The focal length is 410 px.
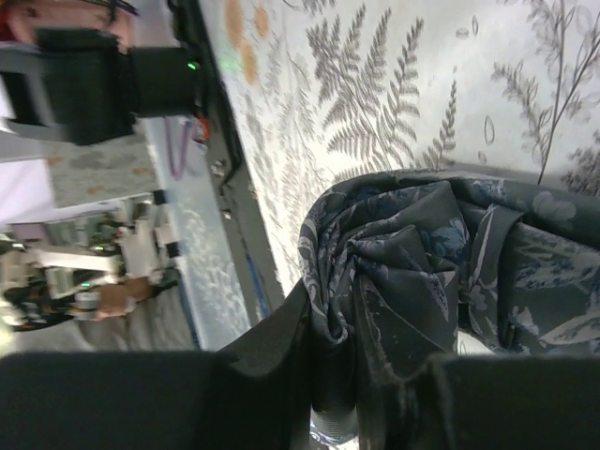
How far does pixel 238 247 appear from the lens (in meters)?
0.417

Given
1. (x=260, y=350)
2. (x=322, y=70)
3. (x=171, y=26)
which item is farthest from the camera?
(x=171, y=26)

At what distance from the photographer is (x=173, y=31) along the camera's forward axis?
423 mm

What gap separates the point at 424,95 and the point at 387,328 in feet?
0.334

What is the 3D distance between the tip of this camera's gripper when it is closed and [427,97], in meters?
0.077

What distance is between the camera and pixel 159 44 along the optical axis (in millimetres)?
558

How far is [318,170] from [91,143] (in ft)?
0.697

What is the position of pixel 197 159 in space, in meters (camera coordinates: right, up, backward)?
(-0.124, 0.080, -0.513)

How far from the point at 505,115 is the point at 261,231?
0.257 meters

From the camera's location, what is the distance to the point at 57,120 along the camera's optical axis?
1.090 feet

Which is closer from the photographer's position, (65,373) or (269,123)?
(65,373)

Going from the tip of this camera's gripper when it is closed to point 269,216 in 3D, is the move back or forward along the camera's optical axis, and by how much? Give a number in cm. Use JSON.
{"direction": "forward", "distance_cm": 18.4}

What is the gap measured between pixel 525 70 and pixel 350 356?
96 mm

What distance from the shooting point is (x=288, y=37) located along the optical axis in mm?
241

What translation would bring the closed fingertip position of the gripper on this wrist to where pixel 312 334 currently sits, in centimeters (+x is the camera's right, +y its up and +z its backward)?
(-1.1, -0.5, 5.4)

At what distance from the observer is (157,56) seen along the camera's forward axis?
1.200ft

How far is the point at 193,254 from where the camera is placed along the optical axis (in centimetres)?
68.7

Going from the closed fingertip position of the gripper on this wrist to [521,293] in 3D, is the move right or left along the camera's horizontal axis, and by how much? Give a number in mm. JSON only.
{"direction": "right", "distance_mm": 49}

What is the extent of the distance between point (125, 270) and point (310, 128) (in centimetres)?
94.2

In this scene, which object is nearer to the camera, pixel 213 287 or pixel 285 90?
pixel 285 90

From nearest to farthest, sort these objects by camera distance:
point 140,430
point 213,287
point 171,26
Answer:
point 140,430 < point 171,26 < point 213,287

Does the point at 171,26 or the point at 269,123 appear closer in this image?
the point at 269,123

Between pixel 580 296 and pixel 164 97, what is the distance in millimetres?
361

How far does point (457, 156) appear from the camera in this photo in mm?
144

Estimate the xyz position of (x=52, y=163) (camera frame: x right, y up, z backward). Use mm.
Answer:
(-1147, 287, -2002)

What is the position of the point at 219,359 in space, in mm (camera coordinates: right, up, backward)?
(-7, -12, -36)

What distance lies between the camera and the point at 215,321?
25.22 inches
